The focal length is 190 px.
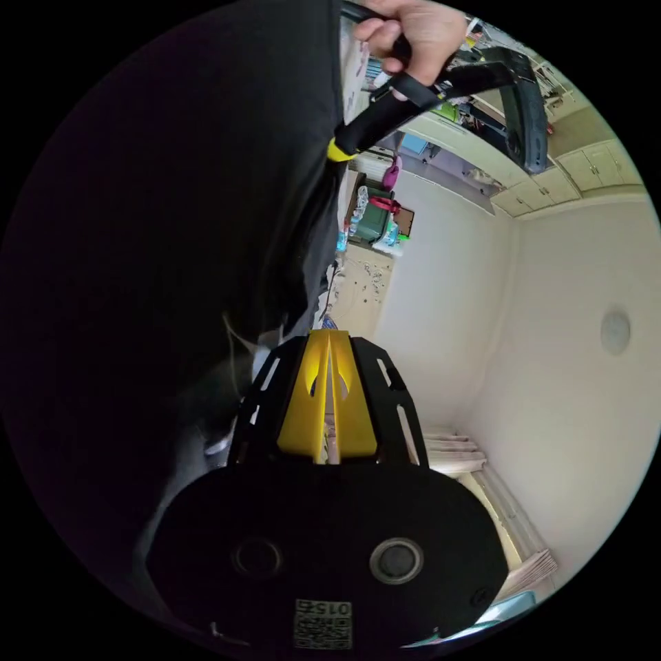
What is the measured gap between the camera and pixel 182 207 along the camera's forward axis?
0.072m

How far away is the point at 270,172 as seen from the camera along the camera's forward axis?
0.124 m

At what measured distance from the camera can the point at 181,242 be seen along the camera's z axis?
0.077 metres
